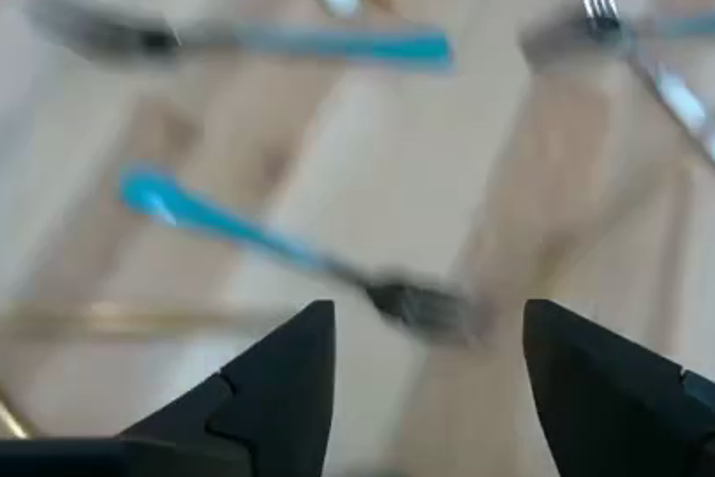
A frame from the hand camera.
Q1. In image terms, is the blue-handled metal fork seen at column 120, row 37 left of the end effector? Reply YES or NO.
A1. YES

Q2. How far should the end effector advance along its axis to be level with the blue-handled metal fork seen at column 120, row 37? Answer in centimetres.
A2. 20.0 centimetres

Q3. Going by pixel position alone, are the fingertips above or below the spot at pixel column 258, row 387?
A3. Above

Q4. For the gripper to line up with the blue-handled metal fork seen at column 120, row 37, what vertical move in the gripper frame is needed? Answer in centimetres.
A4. Up: 4.8 centimetres

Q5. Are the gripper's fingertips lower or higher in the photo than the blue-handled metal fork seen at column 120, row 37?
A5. Lower

